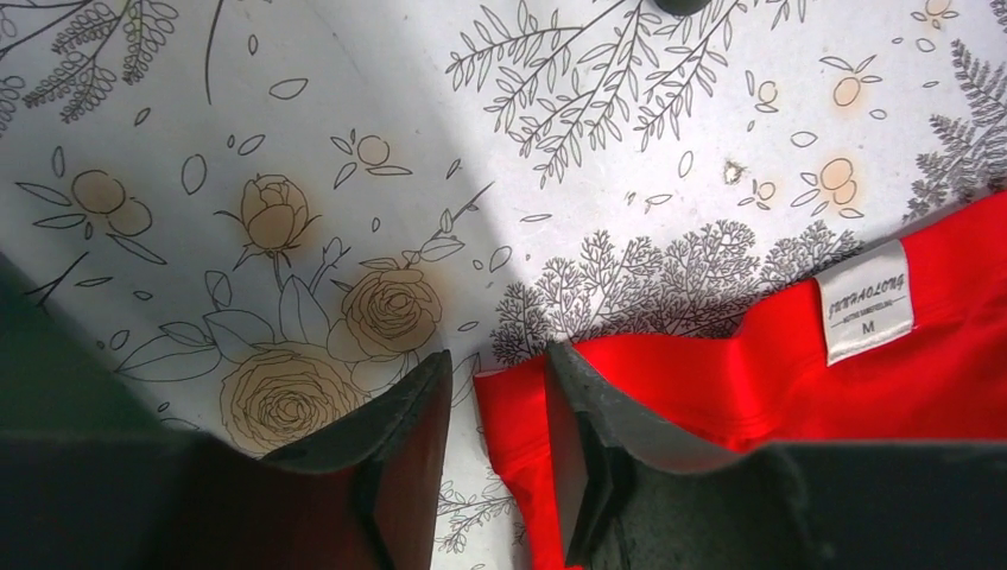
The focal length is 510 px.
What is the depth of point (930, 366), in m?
0.18
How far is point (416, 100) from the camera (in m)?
0.13
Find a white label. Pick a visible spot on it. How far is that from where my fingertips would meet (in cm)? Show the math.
Where the fingertips would meet: pixel (498, 354), depth ≈ 14.9 cm
White label: pixel (865, 285), depth ≈ 16.7 cm
Forward = object depth - fingertip depth = 16.7 - 14.9 = 1.8 cm
Right of the fingertips ≈ 12.1 cm
Down from the fingertips ≈ -2.0 cm
Straight-line distance = √(forward² + right² + down²) = √(1.8² + 12.1² + (-2.0)²) = 12.4 cm
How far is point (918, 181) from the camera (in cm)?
16.5
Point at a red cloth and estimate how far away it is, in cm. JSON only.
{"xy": [746, 388], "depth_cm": 16.2}
